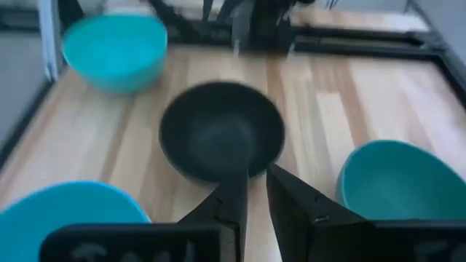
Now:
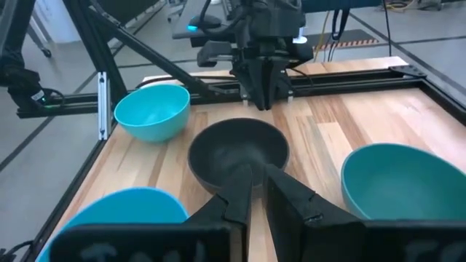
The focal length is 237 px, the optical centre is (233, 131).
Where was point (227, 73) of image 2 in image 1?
[218, 9]
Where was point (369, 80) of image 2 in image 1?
[383, 44]
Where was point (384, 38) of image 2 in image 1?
out of view
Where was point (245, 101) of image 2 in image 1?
[236, 50]
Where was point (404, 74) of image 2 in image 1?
[421, 44]
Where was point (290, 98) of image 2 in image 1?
[290, 54]
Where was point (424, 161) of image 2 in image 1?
[433, 167]
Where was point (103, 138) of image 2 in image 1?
[51, 77]
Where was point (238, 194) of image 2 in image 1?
on the gripper
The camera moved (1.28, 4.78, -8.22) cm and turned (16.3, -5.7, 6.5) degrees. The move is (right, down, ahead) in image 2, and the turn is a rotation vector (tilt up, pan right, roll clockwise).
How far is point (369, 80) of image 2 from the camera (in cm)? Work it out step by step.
Match in image 1: (383, 44)
Lens distortion: small
With the camera's turn undone = (383, 44) rotated by (-16.3, 5.7, -6.5) degrees = (398, 94)
Parallax in x = 398 − 369 = 29 px
Pixels from centre = 398 − 233 = 165 px
Depth = (focal length × move right − pixels from centre × move ahead) ÷ parallax = (237 × 1.28 − 165 × (-8.22)) ÷ 29 = (303.36 − (-1356.3)) ÷ 29 = 1659.66 ÷ 29 = 57.2 cm
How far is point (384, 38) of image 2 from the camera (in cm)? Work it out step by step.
Match in image 1: out of view, so can't triangulate
Depth ≈ 292.0 cm
